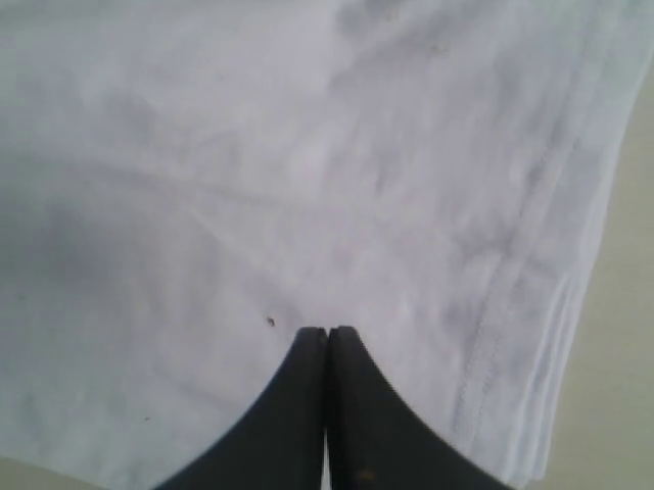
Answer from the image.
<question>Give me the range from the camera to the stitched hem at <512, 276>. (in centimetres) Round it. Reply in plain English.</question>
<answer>Along the camera's viewing axis, the stitched hem at <512, 276> is 17 cm out.</answer>
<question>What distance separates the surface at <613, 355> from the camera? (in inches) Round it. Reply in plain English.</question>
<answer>The distance between the lens and the surface at <613, 355> is 7 in.</answer>
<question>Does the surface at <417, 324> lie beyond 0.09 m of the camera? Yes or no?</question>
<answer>yes</answer>
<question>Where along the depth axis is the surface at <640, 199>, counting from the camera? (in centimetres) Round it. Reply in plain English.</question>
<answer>The z-distance from the camera to the surface at <640, 199> is 17 cm.</answer>
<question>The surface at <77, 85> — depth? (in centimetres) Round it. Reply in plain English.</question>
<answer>The distance between the lens and the surface at <77, 85> is 17 cm.</answer>
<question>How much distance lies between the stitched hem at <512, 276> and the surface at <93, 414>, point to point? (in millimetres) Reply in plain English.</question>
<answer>The straight-line distance between the stitched hem at <512, 276> and the surface at <93, 414> is 161 mm.</answer>
